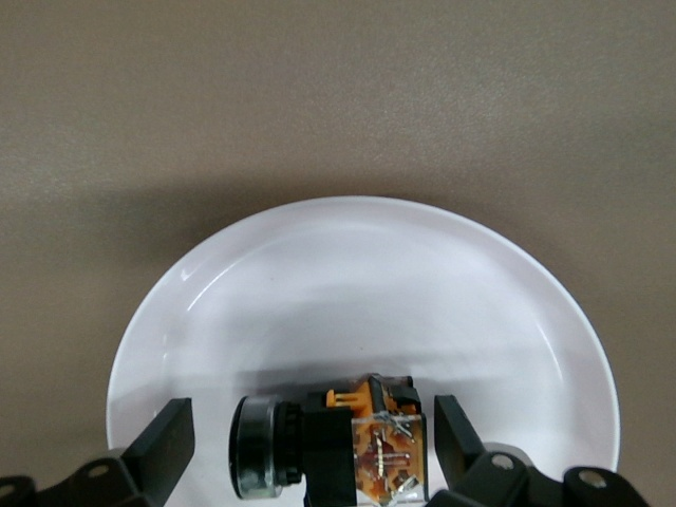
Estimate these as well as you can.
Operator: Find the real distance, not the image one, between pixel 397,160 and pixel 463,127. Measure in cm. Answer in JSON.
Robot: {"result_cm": 2.6}
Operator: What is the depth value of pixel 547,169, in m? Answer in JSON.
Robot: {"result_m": 0.148}
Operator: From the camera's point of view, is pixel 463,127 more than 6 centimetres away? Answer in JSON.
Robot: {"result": true}
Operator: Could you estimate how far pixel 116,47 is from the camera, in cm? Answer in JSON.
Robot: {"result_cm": 14.4}
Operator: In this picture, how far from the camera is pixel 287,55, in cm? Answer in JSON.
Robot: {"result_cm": 14.3}
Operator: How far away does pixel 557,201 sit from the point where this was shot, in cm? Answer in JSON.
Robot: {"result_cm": 15.0}
